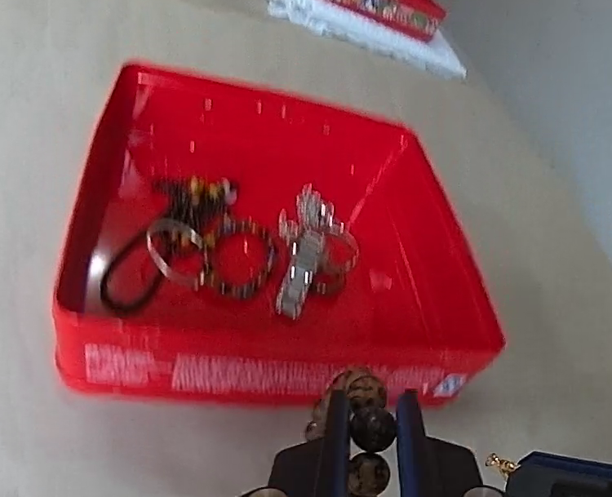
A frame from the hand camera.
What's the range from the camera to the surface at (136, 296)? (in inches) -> 11.5 inches
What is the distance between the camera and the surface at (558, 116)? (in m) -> 1.349 metres
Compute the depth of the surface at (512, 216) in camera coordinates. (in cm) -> 54.1 centimetres
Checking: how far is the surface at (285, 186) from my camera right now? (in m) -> 0.413 metres
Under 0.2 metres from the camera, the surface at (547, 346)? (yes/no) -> No
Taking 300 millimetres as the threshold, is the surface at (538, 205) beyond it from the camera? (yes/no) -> Yes
